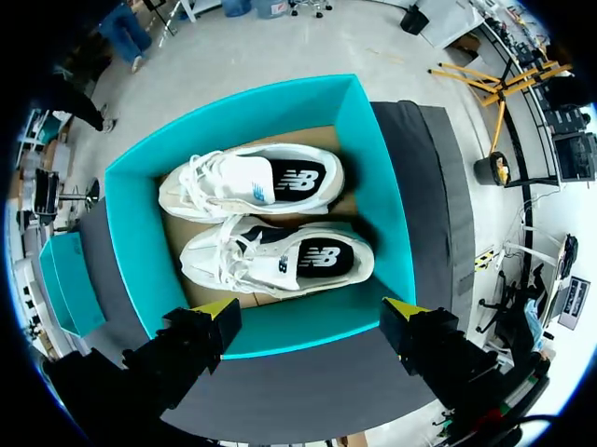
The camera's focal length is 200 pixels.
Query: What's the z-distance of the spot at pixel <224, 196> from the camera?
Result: The spot at pixel <224, 196> is at a depth of 22 centimetres.
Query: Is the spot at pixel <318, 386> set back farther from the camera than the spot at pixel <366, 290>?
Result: Yes
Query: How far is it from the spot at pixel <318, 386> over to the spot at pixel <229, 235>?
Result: In the real scene, the spot at pixel <318, 386> and the spot at pixel <229, 235> are separated by 41 centimetres, point to point.
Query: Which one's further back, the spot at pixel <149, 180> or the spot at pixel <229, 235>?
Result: Depth comparison of the spot at pixel <149, 180> and the spot at pixel <229, 235>: the farther is the spot at pixel <149, 180>.
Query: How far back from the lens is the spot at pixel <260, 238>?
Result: In this image, the depth of the spot at pixel <260, 238> is roughly 24 centimetres.
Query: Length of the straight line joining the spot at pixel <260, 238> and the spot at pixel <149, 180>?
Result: Between the spot at pixel <260, 238> and the spot at pixel <149, 180>, the distance is 26 centimetres.
